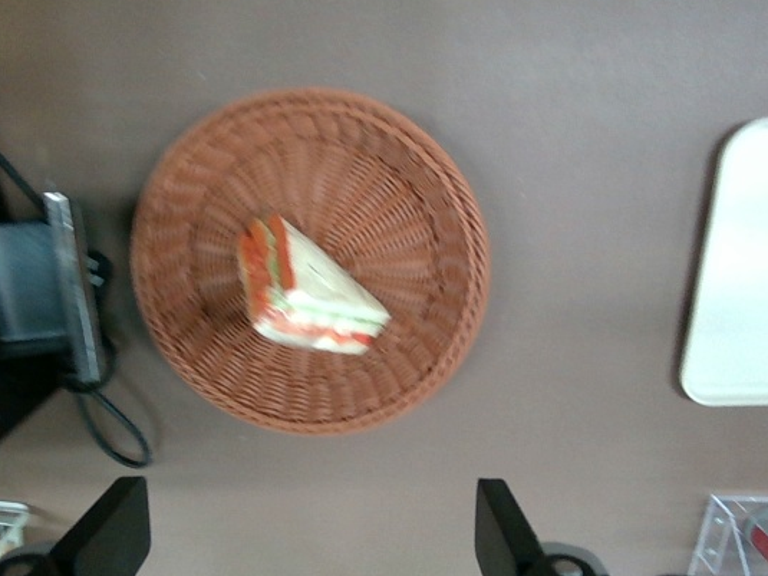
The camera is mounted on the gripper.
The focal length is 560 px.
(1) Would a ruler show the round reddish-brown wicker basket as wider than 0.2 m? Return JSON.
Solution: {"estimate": true}
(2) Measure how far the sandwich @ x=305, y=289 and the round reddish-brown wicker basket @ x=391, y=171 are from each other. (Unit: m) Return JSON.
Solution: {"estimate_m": 0.144}
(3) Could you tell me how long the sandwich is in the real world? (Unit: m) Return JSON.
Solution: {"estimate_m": 0.141}
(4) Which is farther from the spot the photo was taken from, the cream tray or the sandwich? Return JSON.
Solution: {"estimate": "cream tray"}
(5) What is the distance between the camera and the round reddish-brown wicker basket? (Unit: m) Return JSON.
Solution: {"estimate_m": 0.475}
